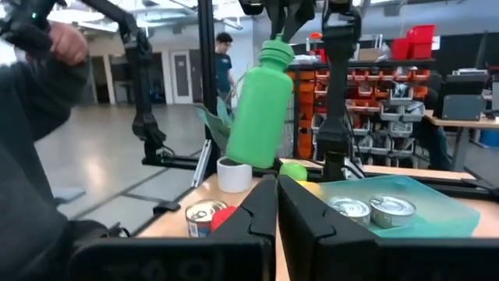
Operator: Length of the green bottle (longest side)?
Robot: about 192 millimeters
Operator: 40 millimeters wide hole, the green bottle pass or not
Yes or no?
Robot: no
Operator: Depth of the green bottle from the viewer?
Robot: about 357 millimeters
